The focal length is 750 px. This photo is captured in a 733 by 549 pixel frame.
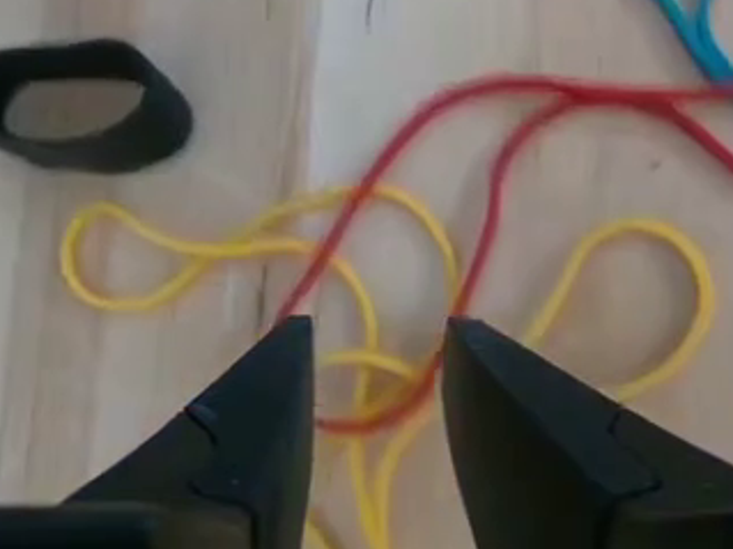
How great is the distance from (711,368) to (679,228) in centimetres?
2.5

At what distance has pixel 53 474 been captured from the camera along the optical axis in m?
0.163

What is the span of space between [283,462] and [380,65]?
3.96 inches

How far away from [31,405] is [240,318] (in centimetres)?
5.4

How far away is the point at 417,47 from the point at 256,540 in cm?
11.5

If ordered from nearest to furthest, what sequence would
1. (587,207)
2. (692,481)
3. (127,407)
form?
(692,481), (587,207), (127,407)

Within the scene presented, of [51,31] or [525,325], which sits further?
[51,31]

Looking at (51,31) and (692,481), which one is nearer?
(692,481)

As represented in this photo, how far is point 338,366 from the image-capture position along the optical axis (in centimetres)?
14.9

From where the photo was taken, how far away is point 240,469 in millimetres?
64

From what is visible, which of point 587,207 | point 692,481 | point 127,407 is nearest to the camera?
point 692,481

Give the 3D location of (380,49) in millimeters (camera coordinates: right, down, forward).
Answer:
(3, -46, 152)

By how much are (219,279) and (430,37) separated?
0.216 feet

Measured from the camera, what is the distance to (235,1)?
0.162 m

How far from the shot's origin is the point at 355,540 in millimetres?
145

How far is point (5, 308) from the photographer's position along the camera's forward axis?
17.0 cm

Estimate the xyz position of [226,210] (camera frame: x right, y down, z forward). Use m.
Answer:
(-0.030, -0.014, 0.158)

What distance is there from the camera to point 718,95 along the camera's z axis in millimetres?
133

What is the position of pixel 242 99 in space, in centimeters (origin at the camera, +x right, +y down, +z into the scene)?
(-2.7, -3.8, 15.9)

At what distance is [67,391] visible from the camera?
0.537 feet

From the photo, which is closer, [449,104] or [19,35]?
[449,104]

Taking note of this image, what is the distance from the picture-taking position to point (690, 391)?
5.21 inches

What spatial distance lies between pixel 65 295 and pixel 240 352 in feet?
0.148
